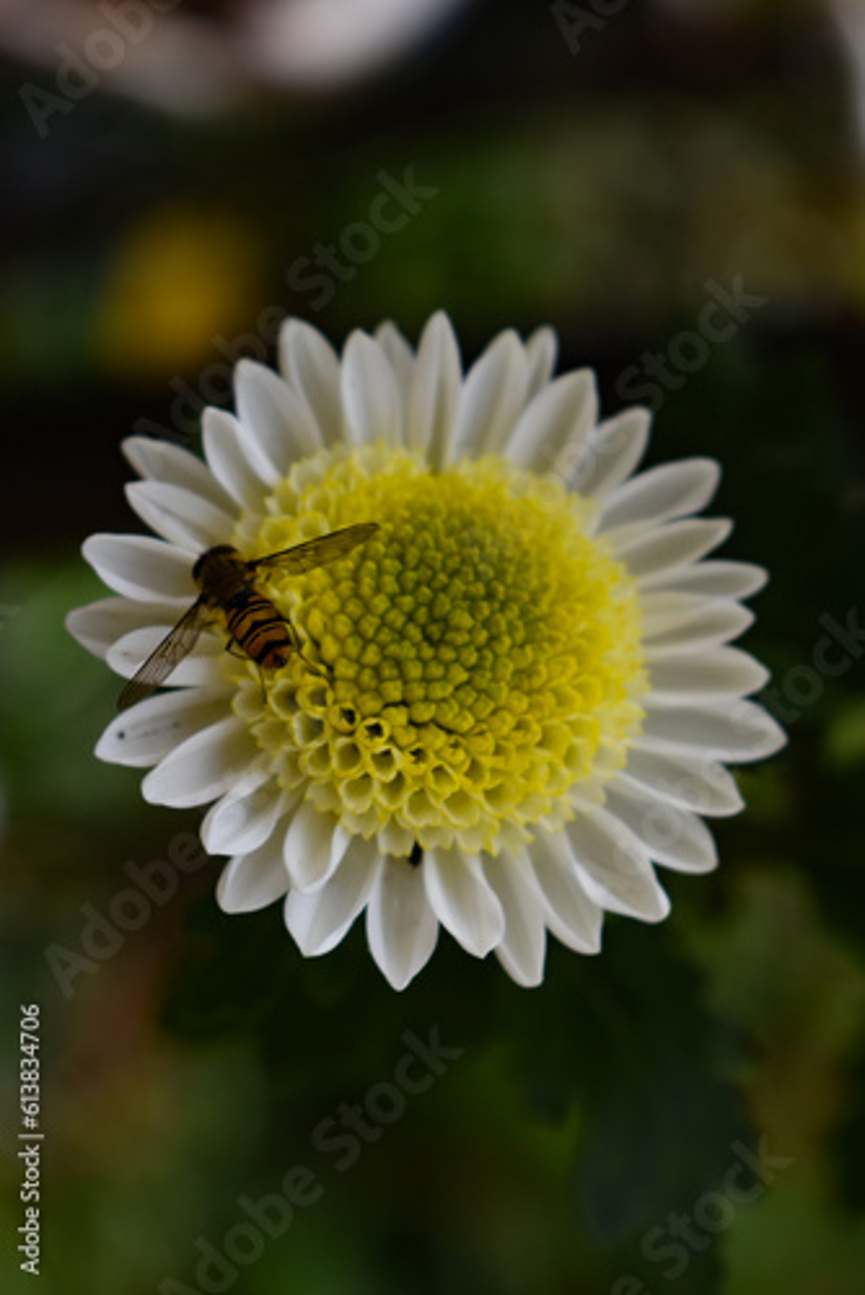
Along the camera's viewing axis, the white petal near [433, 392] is 10.3 centimeters out.
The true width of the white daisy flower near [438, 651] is 3.6 centimeters.
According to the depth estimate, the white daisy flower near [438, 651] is 9.8 centimeters from the camera.
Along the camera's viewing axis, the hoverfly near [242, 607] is 9.3 centimeters out.
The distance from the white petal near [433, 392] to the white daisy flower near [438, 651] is 1.5 centimeters.
